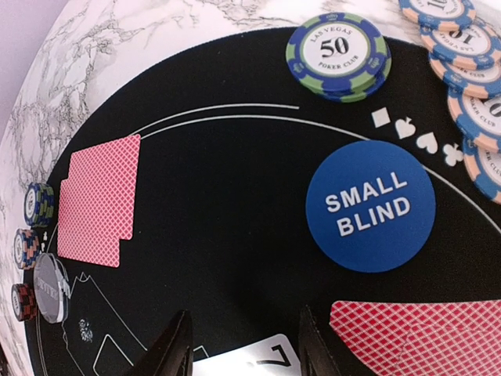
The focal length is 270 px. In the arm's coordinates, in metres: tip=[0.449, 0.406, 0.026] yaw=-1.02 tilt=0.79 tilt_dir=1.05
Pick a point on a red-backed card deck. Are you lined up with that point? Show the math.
Red-backed card deck: at (376, 330)
Where the gripper would land if it went straight down: (258, 315)
Error right in the picture ≈ 0.048 m
Error up in the picture ≈ -0.005 m
Picture right, in the arm's axes = (cos(yaw), sin(yaw)) = (cos(-1.02), sin(-1.02)) = (0.523, -0.852)
Picture up, in the arm's axes = (-sin(yaw), cos(yaw)) = (0.852, 0.523)
Move = error right × picture right + error up × picture up = 0.048 × (0.523, -0.852) + (-0.005) × (0.852, 0.523) = (0.021, -0.044) m
New position = tip + move = (0.449, 0.406) + (0.021, -0.044) = (0.470, 0.362) m
Distance to move = √(0.021² + (-0.044)²) = 0.049 m
Lined up (within 0.02 m)? 0.049 ≥ 0.02, so no
